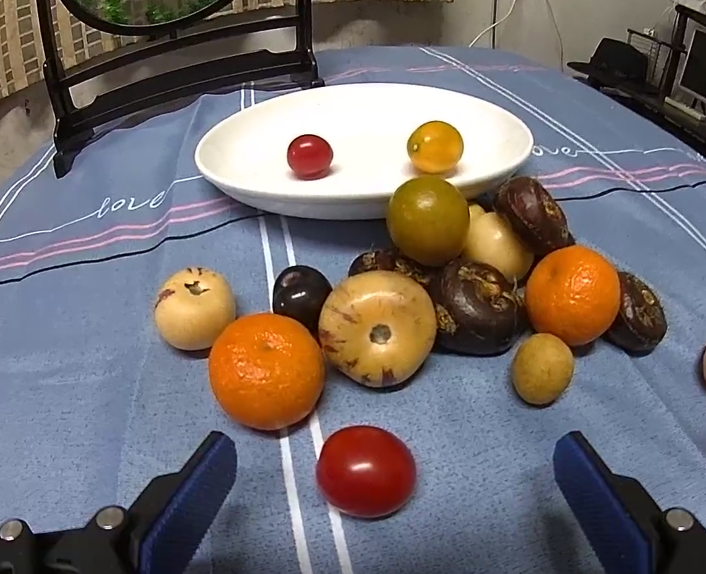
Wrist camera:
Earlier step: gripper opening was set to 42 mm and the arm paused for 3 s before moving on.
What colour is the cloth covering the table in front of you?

The tablecloth is mainly blue.

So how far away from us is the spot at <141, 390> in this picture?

Roughly 0.161 m.

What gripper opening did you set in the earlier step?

42 mm

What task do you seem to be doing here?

Sorting small fruits onto a plate

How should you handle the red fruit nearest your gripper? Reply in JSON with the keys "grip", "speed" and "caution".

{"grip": "gentle, around the middle from both sides", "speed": "slow", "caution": "its smooth skin may slip or split if squeezed too hard"}

